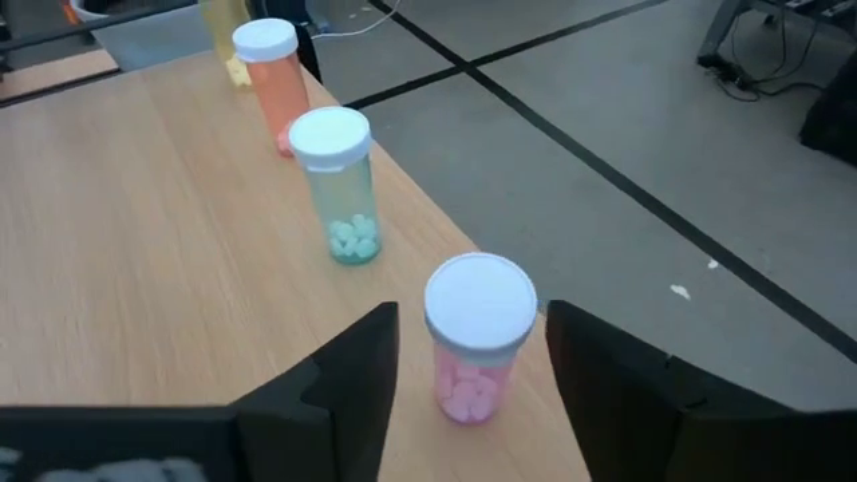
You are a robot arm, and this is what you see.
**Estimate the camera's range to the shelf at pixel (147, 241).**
19 centimetres.

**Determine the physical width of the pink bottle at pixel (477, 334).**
2 centimetres.

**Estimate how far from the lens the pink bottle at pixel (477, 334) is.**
9 centimetres.

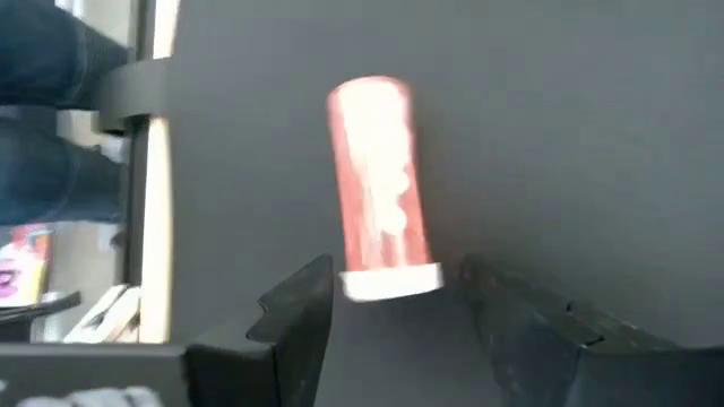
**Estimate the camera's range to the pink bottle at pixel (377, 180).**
11 centimetres.

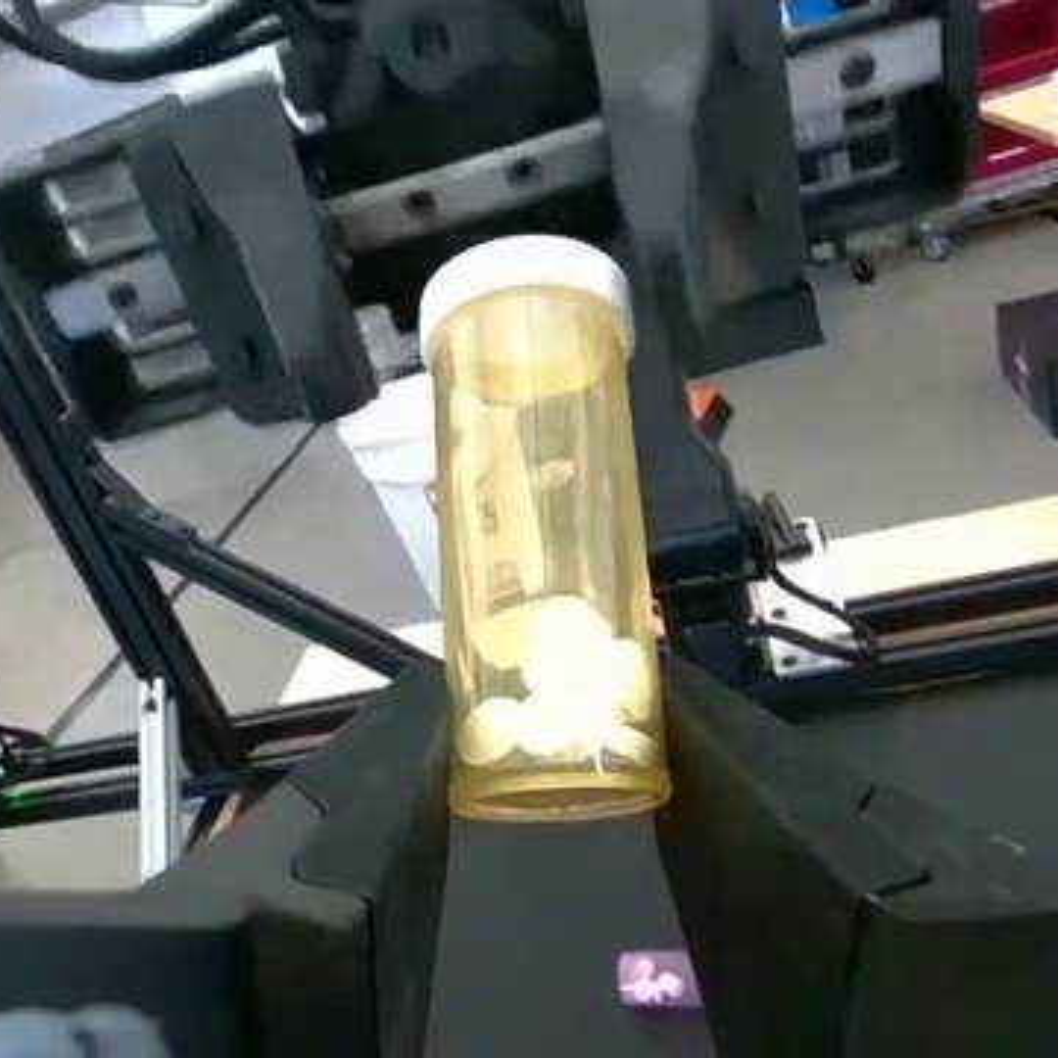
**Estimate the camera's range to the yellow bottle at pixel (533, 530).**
10 centimetres.

